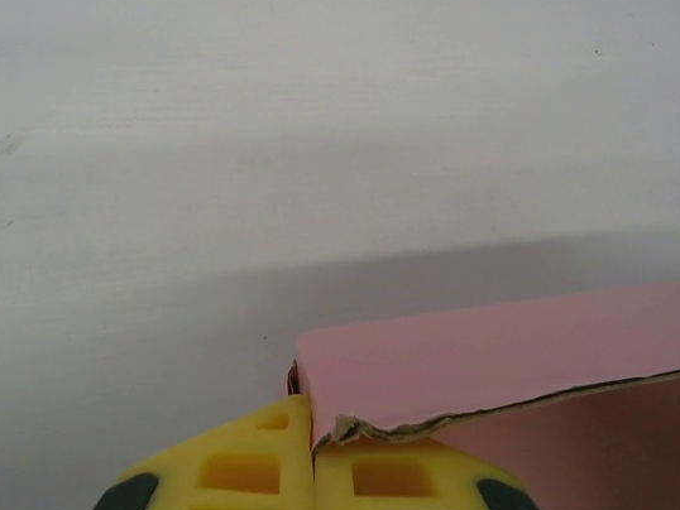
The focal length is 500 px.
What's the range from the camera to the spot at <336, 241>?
I'd say 228 millimetres.
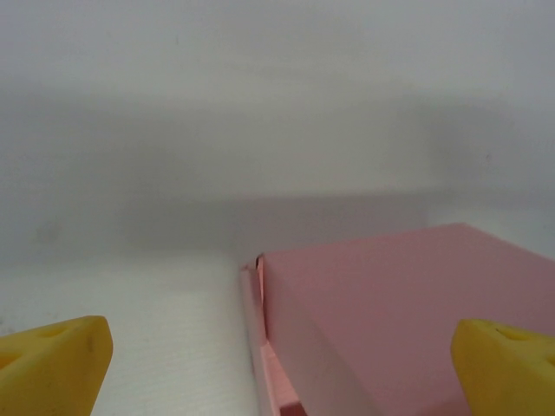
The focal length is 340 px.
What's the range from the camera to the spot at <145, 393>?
I'd say 179 millimetres.
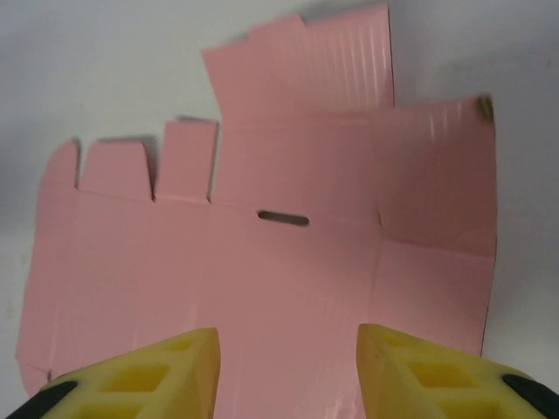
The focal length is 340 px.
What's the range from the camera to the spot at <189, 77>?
I'd say 202 millimetres.
